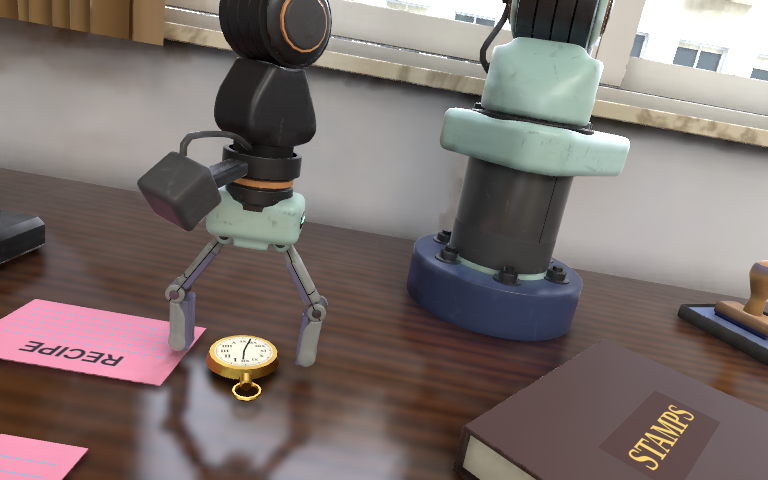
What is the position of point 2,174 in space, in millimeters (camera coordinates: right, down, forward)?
(-491, -84, 670)

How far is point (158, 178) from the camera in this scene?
0.224 meters

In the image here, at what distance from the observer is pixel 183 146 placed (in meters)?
0.228

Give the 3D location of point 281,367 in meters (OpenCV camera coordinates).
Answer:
(-0.070, 0.088, 0.357)

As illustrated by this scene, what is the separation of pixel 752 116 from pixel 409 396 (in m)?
0.660

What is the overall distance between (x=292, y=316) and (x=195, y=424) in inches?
5.96

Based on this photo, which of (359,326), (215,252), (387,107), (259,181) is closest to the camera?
(259,181)

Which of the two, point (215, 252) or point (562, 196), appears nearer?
point (215, 252)

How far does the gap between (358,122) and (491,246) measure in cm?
29.9

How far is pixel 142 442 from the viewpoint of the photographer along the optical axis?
26.9 cm

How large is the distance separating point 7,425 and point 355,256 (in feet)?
1.248

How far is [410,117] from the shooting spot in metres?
0.685

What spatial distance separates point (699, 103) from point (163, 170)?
30.97 inches

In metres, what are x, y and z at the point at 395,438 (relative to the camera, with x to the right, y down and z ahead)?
(0.007, 0.117, 0.307)

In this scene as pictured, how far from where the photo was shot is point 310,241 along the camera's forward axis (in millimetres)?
626

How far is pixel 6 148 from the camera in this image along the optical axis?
0.717 metres

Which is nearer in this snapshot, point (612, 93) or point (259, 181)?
point (259, 181)

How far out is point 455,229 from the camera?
0.510 m

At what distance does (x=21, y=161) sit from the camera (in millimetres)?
721

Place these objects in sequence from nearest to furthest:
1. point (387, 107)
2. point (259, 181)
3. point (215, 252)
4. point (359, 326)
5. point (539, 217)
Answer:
point (259, 181) → point (215, 252) → point (359, 326) → point (539, 217) → point (387, 107)

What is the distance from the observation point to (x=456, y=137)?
1.565 ft

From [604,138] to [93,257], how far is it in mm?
478
